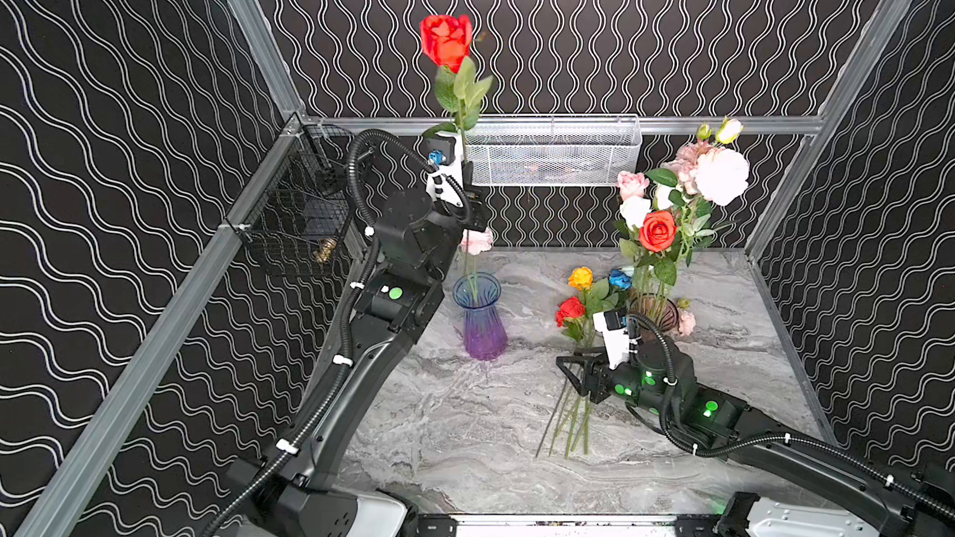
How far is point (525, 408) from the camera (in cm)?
92.0
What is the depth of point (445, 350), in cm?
101.3
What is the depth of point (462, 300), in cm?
86.5
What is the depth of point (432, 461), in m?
0.855
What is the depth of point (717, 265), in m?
1.196
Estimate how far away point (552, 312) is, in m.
1.078
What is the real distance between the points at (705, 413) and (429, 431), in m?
0.581
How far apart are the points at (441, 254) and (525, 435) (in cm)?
51.1
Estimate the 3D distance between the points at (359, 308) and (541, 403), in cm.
55.1
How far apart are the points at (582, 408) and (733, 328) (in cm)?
45.2
